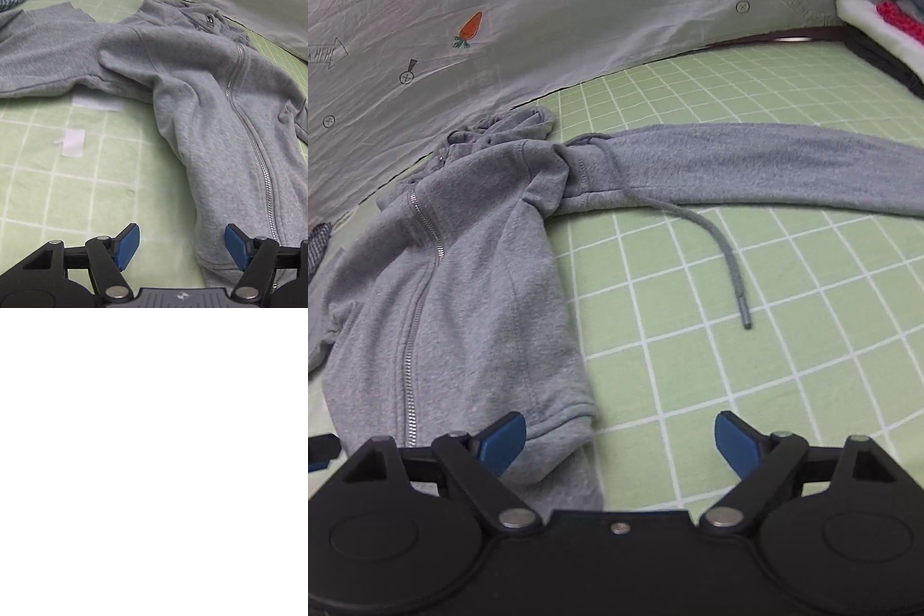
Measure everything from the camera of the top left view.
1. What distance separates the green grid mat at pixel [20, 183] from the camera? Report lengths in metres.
0.161 m.
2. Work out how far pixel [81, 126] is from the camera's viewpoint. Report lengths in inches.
8.0 in.
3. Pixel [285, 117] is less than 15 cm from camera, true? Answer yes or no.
No.
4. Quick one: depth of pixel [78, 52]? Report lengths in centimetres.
21.6 cm.
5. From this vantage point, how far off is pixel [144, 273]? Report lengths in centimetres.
15.5 cm.
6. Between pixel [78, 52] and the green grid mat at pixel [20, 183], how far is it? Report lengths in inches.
5.8 in.
